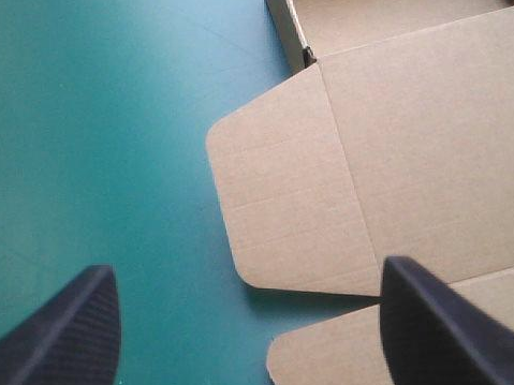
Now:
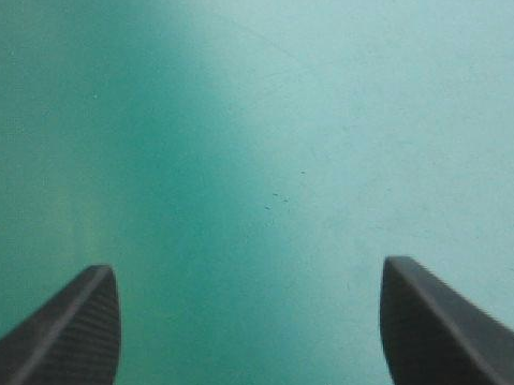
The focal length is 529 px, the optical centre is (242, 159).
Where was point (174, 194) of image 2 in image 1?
[134, 172]
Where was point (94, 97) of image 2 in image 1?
[60, 85]
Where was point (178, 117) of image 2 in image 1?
[140, 103]
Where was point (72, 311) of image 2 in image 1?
on the gripper
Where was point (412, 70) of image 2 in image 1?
hidden
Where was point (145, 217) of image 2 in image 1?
[106, 192]
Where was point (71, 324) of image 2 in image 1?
on the gripper
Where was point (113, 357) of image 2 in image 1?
on the gripper
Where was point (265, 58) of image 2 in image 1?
[222, 53]
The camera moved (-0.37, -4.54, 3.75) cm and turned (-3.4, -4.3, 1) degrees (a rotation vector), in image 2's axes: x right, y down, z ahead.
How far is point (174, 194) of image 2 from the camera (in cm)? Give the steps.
Match in image 1: (134, 172)
Lens distortion: small
With the camera's turn undone = (134, 172) rotated by (3.4, 4.3, -1) degrees = (175, 142)
Parallax in y = 142 - 194 = -52 px
Pixels from centre = 142 - 159 = -17 px
Depth = (focal length × move down - pixels from centre × move ahead) / parallax = (529 × (-4.54) - (-17) × 3.75) / (-52) = (-2401.66 - (-63.75)) / (-52) = -2337.91 / (-52) = 45.0 cm
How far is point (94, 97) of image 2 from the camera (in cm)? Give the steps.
Match in image 1: (60, 85)
Lens distortion: small
With the camera's turn undone = (60, 85) rotated by (3.4, 4.3, -1) degrees = (100, 58)
Parallax in y = 58 - 97 = -39 px
Pixels from centre = 58 - 159 = -101 px
Depth = (focal length × move down - pixels from centre × move ahead) / parallax = (529 × (-4.54) - (-101) × 3.75) / (-39) = (-2401.66 - (-378.75)) / (-39) = -2022.91 / (-39) = 51.9 cm
